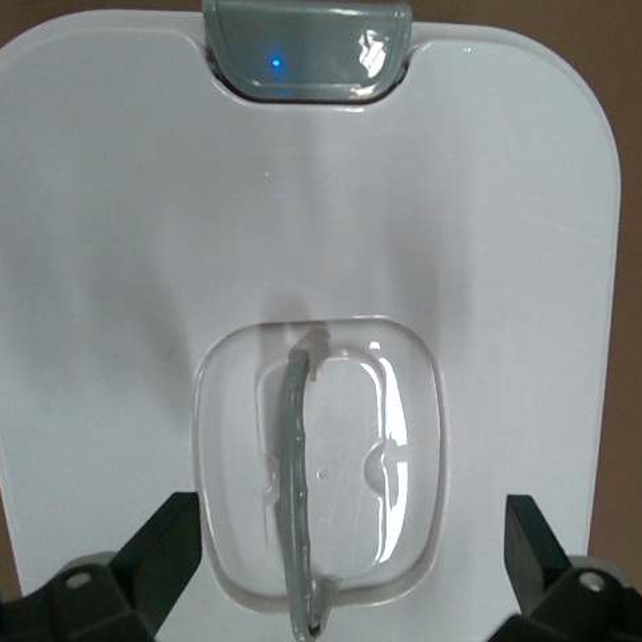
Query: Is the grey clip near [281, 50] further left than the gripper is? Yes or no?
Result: yes
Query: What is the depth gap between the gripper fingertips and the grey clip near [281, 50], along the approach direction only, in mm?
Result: 7 mm
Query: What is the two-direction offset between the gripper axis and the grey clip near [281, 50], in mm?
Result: 22 mm to the left and 147 mm up
